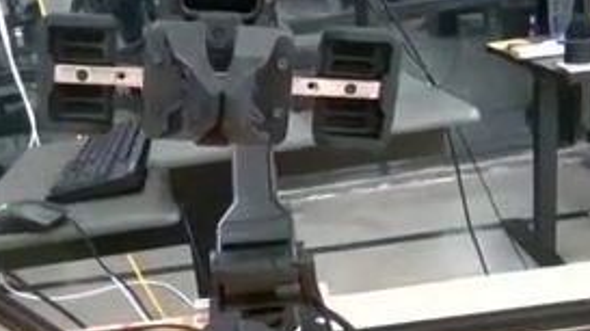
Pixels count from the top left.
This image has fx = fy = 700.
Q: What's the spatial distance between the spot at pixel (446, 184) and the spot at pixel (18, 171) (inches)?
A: approx. 104.5 in
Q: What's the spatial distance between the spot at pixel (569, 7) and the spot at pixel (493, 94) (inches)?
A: approx. 41.9 in
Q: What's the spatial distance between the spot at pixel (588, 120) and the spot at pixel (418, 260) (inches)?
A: approx. 59.5 in
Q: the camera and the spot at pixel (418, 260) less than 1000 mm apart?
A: no
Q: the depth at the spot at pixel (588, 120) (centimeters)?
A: approx. 382.9 cm
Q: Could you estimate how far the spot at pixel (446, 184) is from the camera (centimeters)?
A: approx. 360.4 cm
